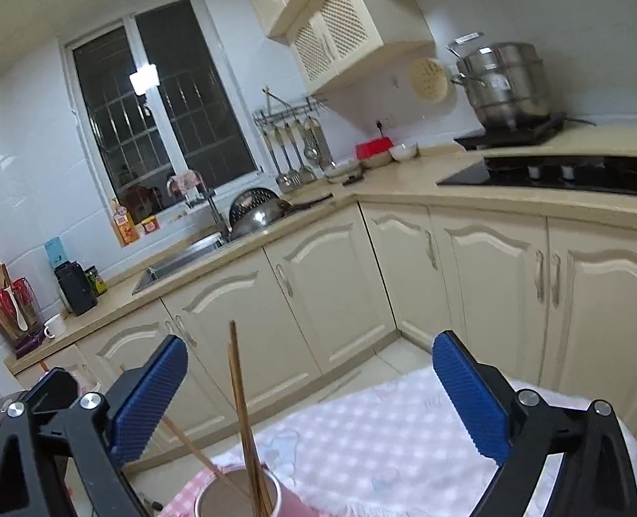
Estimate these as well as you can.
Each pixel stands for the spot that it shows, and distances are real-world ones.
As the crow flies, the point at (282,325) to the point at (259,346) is 0.13 m.
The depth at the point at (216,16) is 1.32 m.
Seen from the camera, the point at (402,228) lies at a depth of 1.06 m.
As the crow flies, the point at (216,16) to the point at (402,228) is 1.60 m.
